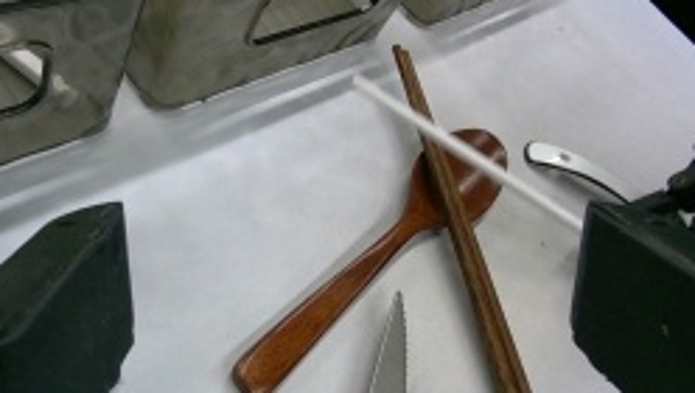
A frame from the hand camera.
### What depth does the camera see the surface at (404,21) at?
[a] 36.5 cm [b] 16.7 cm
a

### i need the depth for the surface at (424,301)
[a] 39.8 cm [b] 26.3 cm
b

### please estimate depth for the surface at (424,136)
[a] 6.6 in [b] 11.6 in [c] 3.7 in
b

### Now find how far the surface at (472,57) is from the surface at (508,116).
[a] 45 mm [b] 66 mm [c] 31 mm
a

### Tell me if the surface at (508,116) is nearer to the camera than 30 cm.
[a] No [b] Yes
a

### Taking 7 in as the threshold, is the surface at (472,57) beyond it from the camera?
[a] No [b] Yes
b

